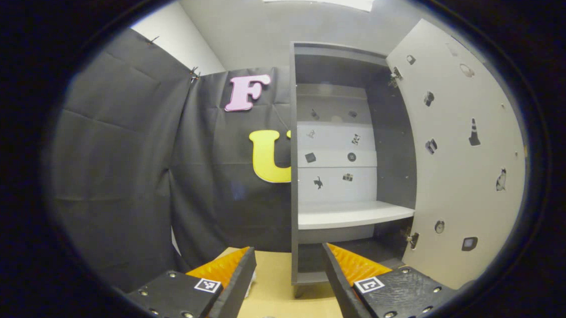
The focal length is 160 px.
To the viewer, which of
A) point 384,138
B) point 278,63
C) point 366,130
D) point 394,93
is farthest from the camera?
point 278,63

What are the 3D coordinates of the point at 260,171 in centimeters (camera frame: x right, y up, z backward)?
(-11.9, -7.3, -83.5)

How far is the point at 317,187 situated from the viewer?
0.66 metres

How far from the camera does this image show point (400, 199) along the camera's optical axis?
43.6cm

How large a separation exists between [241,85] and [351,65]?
799 millimetres

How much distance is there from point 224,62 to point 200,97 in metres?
2.11

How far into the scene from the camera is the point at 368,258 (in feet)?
1.29

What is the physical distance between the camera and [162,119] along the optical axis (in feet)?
2.58

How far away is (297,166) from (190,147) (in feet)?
2.64

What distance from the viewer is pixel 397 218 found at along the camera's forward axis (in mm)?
336

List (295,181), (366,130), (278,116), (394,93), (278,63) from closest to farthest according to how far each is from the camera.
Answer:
(295,181) < (394,93) < (366,130) < (278,116) < (278,63)

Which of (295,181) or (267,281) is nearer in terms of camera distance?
(295,181)

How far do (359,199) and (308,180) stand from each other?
0.833ft

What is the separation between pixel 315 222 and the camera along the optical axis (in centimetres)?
36.0

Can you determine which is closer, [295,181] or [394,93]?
[295,181]

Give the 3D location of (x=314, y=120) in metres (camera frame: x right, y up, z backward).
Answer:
(0.145, 0.203, -0.714)

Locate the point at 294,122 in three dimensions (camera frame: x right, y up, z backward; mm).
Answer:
(26, 99, -375)

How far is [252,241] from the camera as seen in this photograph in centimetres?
78.7

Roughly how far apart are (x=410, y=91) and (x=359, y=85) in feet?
1.34

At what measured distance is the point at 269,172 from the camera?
827 millimetres

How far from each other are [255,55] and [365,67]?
8.159 ft

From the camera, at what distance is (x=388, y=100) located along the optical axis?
19.81 inches

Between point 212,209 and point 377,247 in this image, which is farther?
point 212,209
